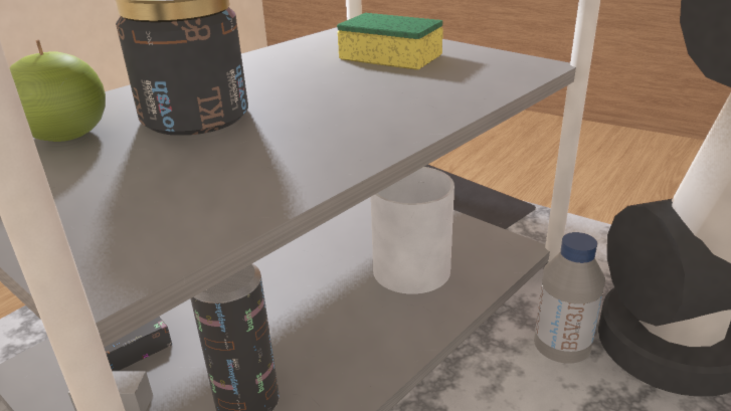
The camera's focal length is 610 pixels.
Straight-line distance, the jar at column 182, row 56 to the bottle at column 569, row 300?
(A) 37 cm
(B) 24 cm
(A) 37 cm
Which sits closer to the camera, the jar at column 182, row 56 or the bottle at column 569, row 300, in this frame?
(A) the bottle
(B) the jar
(B) the jar
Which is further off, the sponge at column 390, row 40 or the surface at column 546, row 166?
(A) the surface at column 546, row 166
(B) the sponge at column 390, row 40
(A) the surface at column 546, row 166
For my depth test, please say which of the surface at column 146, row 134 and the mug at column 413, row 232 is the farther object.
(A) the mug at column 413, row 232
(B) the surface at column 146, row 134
(A) the mug at column 413, row 232
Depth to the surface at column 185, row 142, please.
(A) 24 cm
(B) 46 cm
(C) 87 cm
(B) 46 cm
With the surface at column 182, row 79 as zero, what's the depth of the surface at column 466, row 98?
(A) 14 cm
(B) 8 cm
(B) 8 cm
